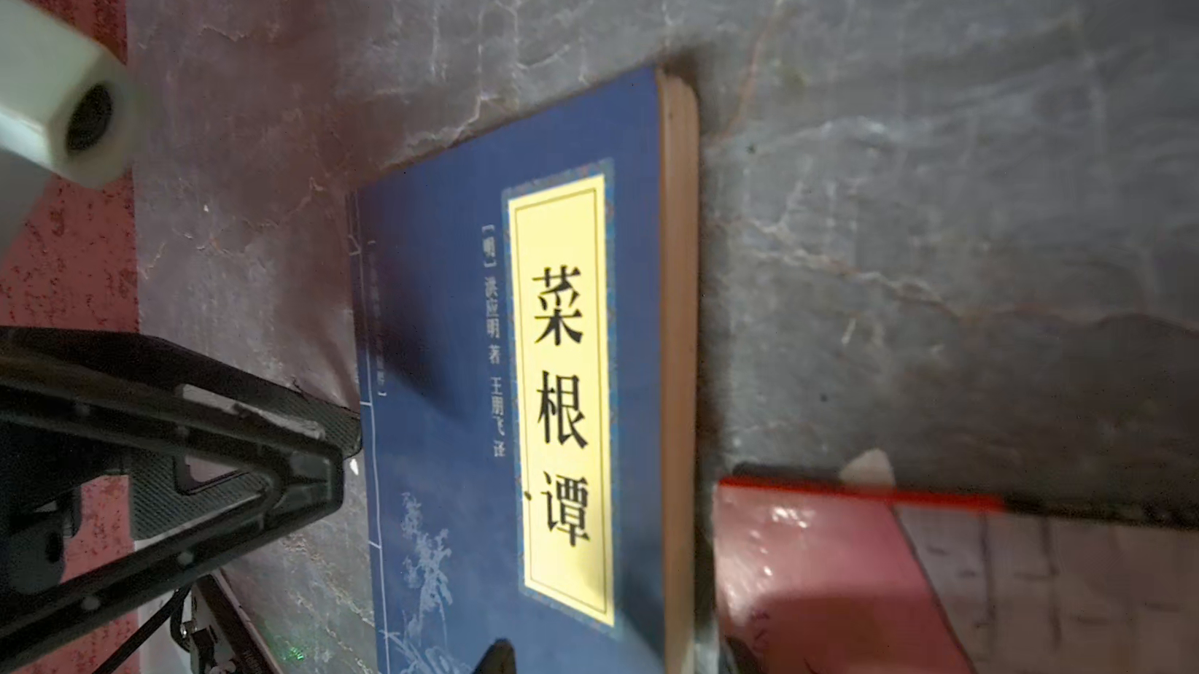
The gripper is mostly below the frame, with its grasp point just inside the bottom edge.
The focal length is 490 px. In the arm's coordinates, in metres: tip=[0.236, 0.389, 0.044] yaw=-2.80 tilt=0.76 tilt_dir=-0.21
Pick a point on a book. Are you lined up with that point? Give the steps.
Book: at (1100, 654)
Where the gripper would land, going straight down: (649, 634)
Error right in the picture ≈ 0.070 m
Error up in the picture ≈ 0.018 m (measured in the arm's xy plane; from this camera angle, the point appears below the landing spot)
Picture right, in the arm's axes = (cos(yaw), sin(yaw)) = (cos(-2.80), sin(-2.80)) = (-0.942, -0.335)
Picture up, in the arm's axes = (-sin(yaw), cos(yaw)) = (0.335, -0.942)
Move = error right * picture right + error up * picture up = 0.070 * (-0.942, -0.335) + 0.018 * (0.335, -0.942) = (-0.060, -0.040) m
Target = tip + move = (0.236, 0.389) + (-0.060, -0.040) = (0.176, 0.349) m
Length of the move = sqrt((-0.060)^2 + (-0.040)^2) = 0.072 m
Lined up (within 0.02 m)? 0.072 >= 0.02, so no
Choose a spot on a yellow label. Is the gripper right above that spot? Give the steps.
Yellow label: at (556, 217)
Where the gripper would land, going straight down: (649, 634)
Error right in the picture ≈ -0.024 m
Error up in the picture ≈ 0.085 m
Picture right, in the arm's axes = (cos(yaw), sin(yaw)) = (cos(-2.80), sin(-2.80)) = (-0.942, -0.335)
Picture up, in the arm's axes = (-sin(yaw), cos(yaw)) = (0.335, -0.942)
Move = error right * picture right + error up * picture up = -0.024 * (-0.942, -0.335) + 0.085 * (0.335, -0.942) = (0.051, -0.072) m
Target = tip + move = (0.236, 0.389) + (0.051, -0.072) = (0.287, 0.317) m
Length of the move = sqrt(0.051^2 + (-0.072)^2) = 0.088 m
Lined up (within 0.02 m)? 0.088 >= 0.02, so no
